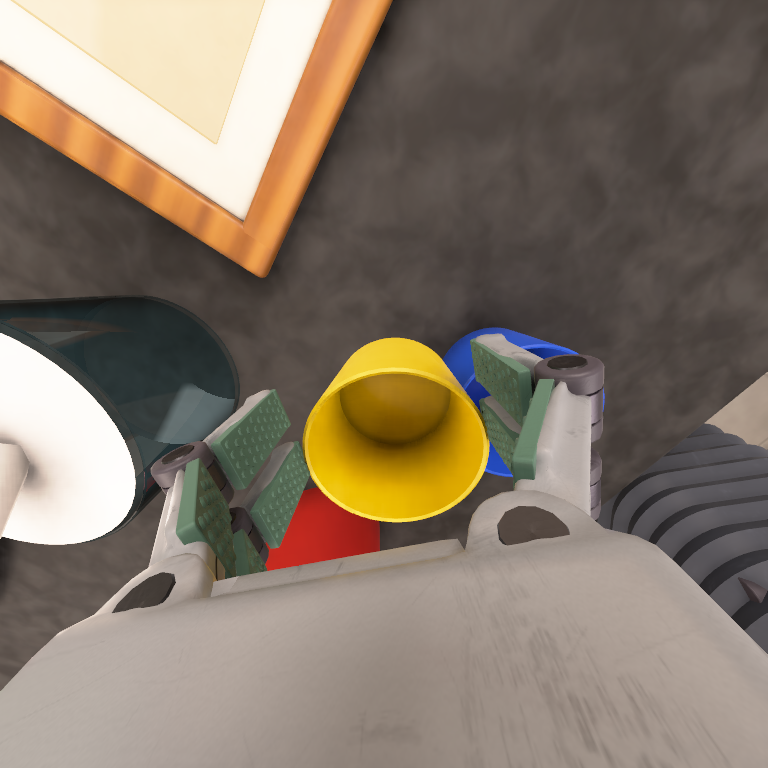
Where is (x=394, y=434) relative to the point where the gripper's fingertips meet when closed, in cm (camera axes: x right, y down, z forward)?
(0.9, 2.2, 8.5)

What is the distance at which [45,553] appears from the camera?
42.4cm

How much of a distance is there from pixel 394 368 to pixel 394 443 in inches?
4.27

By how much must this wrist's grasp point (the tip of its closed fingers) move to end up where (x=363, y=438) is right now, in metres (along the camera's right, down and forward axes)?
(-0.015, 0.025, 0.083)

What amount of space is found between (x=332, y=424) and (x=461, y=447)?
0.083 meters

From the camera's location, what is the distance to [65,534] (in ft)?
0.684

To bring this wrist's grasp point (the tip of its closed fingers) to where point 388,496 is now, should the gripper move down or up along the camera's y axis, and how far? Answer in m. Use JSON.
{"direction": "down", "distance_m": 0.053}

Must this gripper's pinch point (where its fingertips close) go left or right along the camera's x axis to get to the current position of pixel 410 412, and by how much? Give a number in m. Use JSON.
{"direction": "right", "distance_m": 0.020}

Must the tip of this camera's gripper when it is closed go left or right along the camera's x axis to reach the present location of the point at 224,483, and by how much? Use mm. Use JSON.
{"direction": "left", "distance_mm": 53}

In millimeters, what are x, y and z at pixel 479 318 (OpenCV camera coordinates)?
(100, -68, 288)

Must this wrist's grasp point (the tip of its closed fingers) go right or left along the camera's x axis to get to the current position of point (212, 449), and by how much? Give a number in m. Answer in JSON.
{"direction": "left", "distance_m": 0.056}

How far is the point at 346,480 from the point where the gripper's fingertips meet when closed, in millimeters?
62

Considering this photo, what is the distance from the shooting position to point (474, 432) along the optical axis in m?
0.149

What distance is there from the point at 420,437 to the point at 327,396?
10.8cm

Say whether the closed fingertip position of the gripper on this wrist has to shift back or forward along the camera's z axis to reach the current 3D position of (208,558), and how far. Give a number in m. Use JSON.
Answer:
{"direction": "back", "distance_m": 0.073}

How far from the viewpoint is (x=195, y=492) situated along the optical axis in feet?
0.217

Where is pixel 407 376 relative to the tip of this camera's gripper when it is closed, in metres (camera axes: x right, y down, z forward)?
(0.017, -0.022, 0.066)

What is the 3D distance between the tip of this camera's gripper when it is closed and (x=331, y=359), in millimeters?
192

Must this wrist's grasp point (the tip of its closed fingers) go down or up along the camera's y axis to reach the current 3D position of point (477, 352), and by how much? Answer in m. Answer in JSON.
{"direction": "up", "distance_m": 0.030}

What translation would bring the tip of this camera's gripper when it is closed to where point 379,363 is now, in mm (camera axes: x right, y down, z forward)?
(-2, -26, 2)
